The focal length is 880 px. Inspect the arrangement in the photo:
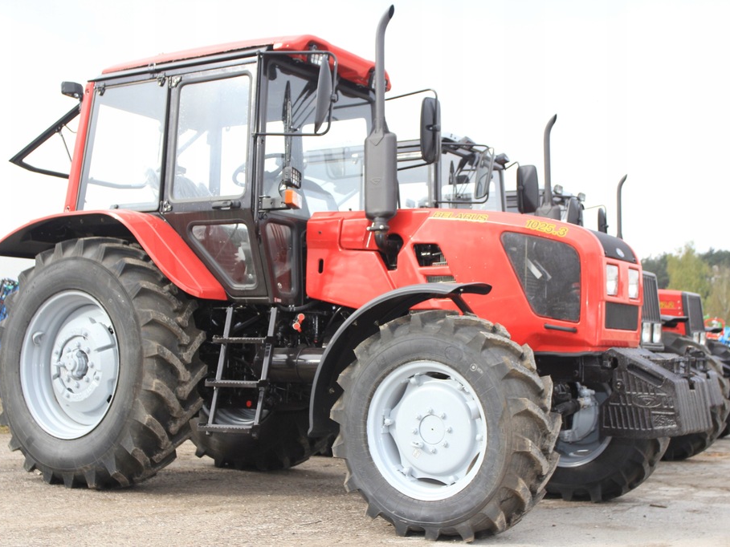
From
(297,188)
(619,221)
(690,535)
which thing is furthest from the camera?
(619,221)

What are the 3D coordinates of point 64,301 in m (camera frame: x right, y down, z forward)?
(-2.05, 0.19, 6.00)

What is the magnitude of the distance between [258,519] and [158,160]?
2.60m

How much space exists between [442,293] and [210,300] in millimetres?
2057

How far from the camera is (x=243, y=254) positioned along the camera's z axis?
572 centimetres

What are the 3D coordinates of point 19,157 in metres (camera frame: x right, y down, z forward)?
(-2.76, -0.93, 7.01)

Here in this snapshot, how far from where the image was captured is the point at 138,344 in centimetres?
546

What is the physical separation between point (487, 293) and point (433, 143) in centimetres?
96

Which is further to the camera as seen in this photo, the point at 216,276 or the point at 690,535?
the point at 216,276

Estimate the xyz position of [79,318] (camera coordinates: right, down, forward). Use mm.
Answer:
(-1953, 310, 5994)

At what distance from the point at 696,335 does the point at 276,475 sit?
646 centimetres

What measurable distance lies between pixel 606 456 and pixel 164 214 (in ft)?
11.4

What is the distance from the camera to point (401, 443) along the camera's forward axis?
180 inches

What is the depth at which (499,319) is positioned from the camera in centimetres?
509

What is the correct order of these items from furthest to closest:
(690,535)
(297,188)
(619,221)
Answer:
(619,221)
(297,188)
(690,535)

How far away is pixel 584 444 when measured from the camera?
632 centimetres

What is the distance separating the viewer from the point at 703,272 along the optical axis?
67444 millimetres

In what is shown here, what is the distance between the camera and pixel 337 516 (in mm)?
5027

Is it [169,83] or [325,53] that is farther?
[169,83]

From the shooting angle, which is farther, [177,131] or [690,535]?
[177,131]

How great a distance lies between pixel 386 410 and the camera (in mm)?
4649

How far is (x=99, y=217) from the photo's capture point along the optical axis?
19.6 feet

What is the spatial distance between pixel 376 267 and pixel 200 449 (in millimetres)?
2681
